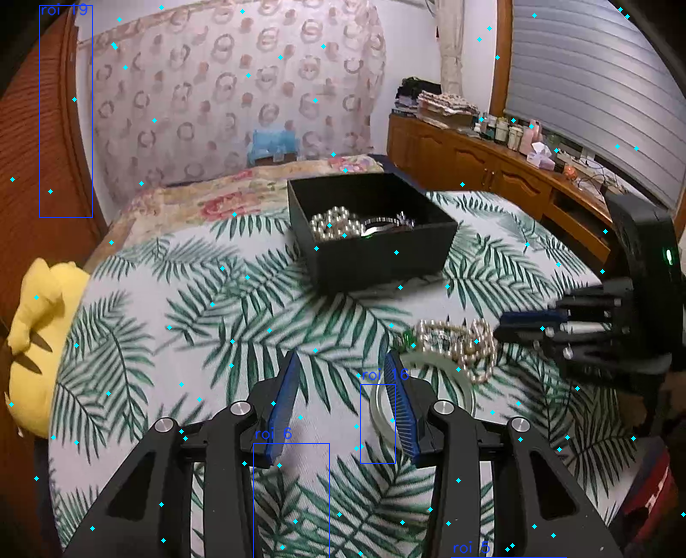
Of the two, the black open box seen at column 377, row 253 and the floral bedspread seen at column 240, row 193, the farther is the floral bedspread.
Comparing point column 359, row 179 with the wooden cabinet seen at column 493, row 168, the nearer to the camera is point column 359, row 179.
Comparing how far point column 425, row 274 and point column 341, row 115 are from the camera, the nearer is point column 425, row 274.
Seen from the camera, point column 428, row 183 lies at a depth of 1730 mm.
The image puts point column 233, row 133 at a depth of 1578 mm.
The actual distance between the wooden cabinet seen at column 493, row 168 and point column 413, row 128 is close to 807 mm.
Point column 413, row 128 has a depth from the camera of 1668 mm.
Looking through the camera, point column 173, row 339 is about 179 mm away.
